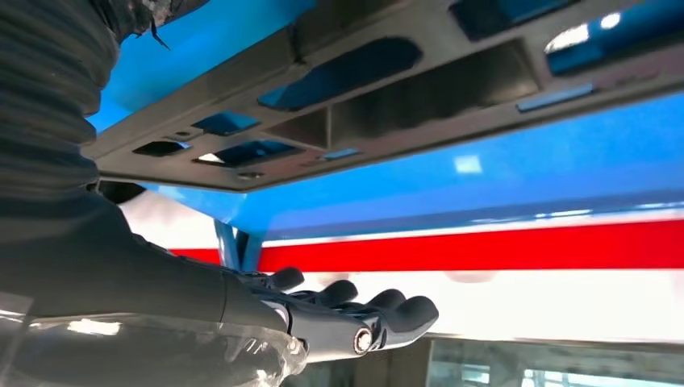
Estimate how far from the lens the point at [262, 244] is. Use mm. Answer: It's about 629 mm away.
